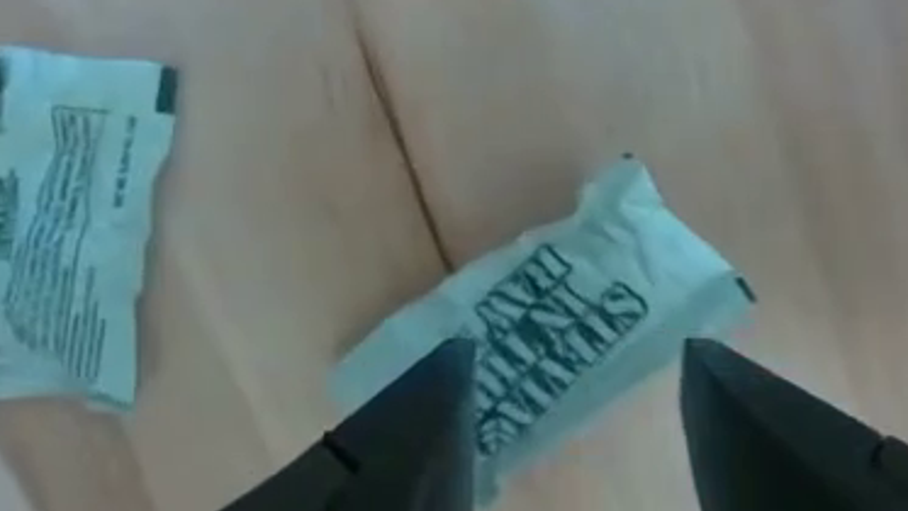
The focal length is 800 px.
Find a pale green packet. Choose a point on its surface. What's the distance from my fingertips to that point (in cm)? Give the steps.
Where the fingertips would meet: at (598, 381), depth ≈ 10.9 cm
Pale green packet: at (583, 302), depth ≈ 10.8 cm
Forward = object depth - fingertip depth = 10.8 - 10.9 = -0.1 cm
Right of the fingertips ≈ -0.2 cm
Down from the fingertips ≈ -1.1 cm
Straight-line distance = √(forward² + right² + down²) = √((-0.1)² + (-0.2)² + (-1.1)²) = 1.1 cm
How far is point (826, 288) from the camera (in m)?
0.113
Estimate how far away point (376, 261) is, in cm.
11.6
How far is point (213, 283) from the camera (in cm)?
11.9
